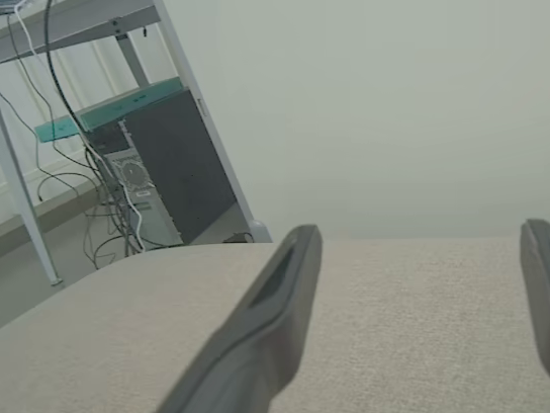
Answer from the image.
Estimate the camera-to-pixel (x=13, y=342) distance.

25.9 inches

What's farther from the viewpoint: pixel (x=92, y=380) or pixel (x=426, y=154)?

Pixel (x=426, y=154)

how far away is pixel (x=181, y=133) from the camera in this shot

63.8 inches

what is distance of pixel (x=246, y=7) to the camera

32.1 inches

